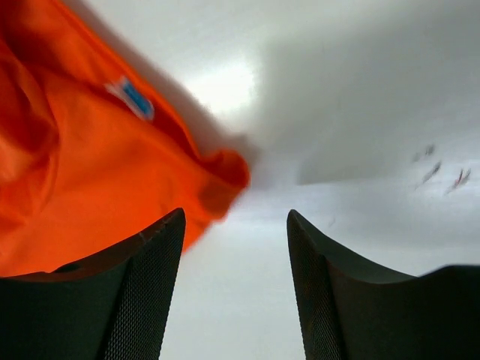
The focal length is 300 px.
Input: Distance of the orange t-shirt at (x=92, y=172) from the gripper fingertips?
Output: Approximately 101 mm.
